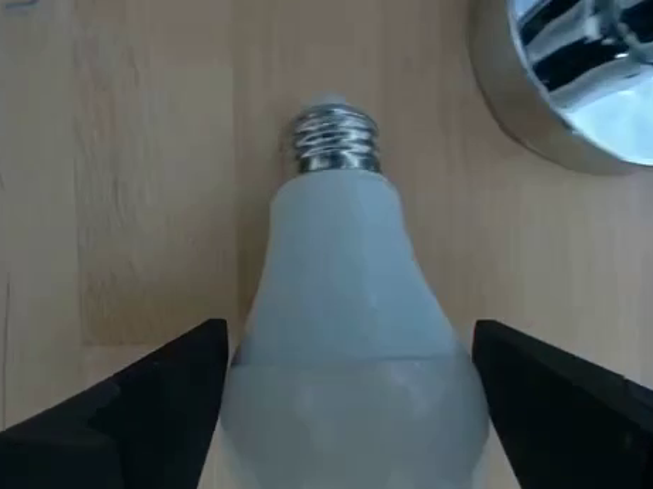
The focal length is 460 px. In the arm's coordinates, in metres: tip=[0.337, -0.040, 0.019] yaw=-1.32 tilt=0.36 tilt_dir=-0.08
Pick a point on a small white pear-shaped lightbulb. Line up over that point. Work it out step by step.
Small white pear-shaped lightbulb: at (351, 326)
Where the gripper would land: (349, 334)
Error right in the image ~ -0.004 m
Error up in the image ~ 0.005 m
Image right, in the arm's axes = (cos(yaw), sin(yaw)) = (cos(-1.32), sin(-1.32)) = (0.248, -0.969)
Image up, in the arm's axes = (-sin(yaw), cos(yaw)) = (0.969, 0.248)
Move = error right * image right + error up * image up = -0.004 * (0.248, -0.969) + 0.005 * (0.969, 0.248) = (0.004, 0.005) m
Goal = tip + move = (0.337, -0.040) + (0.004, 0.005) = (0.341, -0.035) m
Length of the move = sqrt(0.004**2 + 0.005**2) = 0.006 m
Lined up before moving (within 0.02 m)? 0.006 < 0.02, so yes
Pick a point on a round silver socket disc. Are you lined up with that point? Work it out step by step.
Round silver socket disc: at (619, 85)
Where the gripper would land: (349, 334)
Error right in the image ~ 0.074 m
Error up in the image ~ 0.064 m
Image right, in the arm's axes = (cos(yaw), sin(yaw)) = (cos(-1.32), sin(-1.32)) = (0.248, -0.969)
Image up, in the arm's axes = (-sin(yaw), cos(yaw)) = (0.969, 0.248)
Move = error right * image right + error up * image up = 0.074 * (0.248, -0.969) + 0.064 * (0.969, 0.248) = (0.080, -0.056) m
Goal = tip + move = (0.337, -0.040) + (0.080, -0.056) = (0.417, -0.096) m
Length of the move = sqrt(0.080**2 + (-0.056)**2) = 0.098 m
Lined up (within 0.02 m)? 0.098 >= 0.02, so no
